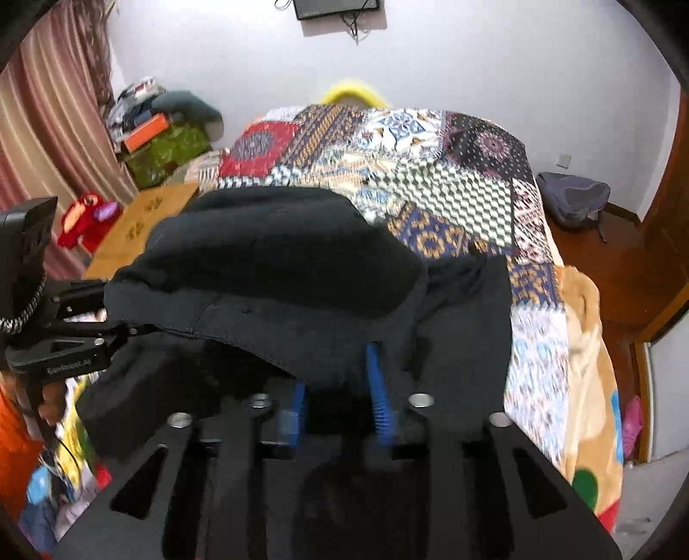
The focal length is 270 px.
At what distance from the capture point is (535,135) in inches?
37.80

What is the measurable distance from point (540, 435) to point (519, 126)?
149.7 cm

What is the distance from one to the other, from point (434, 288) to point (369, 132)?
443 mm

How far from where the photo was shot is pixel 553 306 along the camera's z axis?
23.3 centimetres

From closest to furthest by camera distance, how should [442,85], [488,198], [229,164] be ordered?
[488,198]
[229,164]
[442,85]

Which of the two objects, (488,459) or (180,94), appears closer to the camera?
(488,459)

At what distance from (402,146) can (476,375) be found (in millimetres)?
507

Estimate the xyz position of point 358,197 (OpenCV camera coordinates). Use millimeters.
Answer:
(35, -136, 395)

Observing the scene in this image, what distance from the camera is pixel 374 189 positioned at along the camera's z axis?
1.342 ft

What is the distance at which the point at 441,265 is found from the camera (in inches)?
11.49

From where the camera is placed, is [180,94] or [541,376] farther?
[180,94]

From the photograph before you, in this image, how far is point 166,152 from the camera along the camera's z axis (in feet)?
3.89

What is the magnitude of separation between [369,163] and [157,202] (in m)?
0.75

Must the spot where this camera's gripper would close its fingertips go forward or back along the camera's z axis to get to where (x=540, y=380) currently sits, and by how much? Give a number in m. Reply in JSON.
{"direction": "forward", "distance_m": 0.053}

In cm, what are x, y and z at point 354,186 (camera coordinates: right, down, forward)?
(3.0, -16.0, 40.8)

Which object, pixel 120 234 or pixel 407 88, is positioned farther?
pixel 407 88

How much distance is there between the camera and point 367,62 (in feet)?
3.15

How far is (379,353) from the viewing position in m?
0.11

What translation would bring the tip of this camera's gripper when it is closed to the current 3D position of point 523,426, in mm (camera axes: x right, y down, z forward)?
(155, 80, 28)

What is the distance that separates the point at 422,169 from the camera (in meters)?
0.48

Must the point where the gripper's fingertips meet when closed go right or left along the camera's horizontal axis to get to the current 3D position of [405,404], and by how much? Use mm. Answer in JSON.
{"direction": "right", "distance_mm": 21}

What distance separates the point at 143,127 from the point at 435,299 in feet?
5.34

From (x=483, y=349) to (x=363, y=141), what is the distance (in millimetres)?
505

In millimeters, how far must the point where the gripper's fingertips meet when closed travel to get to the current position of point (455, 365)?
132

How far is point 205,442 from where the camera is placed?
61 millimetres

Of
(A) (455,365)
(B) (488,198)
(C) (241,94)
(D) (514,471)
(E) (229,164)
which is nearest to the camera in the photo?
(D) (514,471)

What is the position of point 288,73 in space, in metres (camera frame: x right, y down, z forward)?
(-0.253, -1.145, 1.082)
